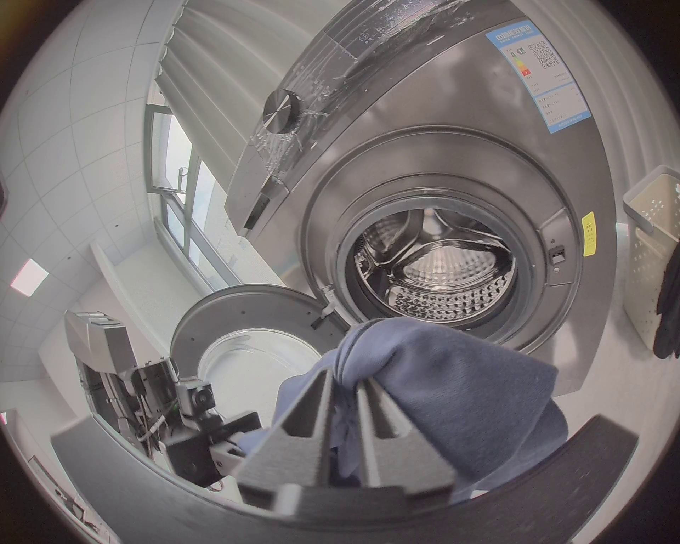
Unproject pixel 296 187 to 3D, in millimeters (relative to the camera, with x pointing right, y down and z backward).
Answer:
(-64, -122, -250)

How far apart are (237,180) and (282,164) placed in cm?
13.8

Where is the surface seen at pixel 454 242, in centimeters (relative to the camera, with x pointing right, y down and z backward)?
(32.0, -8.2, -46.5)

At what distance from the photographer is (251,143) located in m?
0.239

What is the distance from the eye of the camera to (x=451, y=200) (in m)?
0.174

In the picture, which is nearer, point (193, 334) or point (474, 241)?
point (193, 334)

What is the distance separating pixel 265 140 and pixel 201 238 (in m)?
2.809

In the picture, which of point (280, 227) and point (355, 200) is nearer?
point (355, 200)

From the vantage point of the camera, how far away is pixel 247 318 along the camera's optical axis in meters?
0.324

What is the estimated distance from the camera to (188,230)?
2.172 meters

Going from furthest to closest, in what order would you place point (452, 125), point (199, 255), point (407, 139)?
point (199, 255)
point (407, 139)
point (452, 125)

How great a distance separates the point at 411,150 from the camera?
0.166 meters

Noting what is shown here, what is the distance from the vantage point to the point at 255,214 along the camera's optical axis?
0.328 meters

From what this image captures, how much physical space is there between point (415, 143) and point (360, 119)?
0.064 metres

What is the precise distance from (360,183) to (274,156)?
5.10 inches

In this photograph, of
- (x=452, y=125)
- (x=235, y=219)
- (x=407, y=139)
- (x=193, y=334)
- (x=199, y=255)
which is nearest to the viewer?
(x=452, y=125)

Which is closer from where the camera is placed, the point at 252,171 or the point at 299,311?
the point at 252,171

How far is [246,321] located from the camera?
1.063 feet

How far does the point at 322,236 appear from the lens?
0.302 metres

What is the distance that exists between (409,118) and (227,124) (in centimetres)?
116.2

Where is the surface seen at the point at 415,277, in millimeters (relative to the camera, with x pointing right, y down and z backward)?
(255, 20, -600)

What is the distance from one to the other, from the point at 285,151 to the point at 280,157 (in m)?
0.013

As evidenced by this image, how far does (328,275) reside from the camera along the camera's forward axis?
0.355 metres
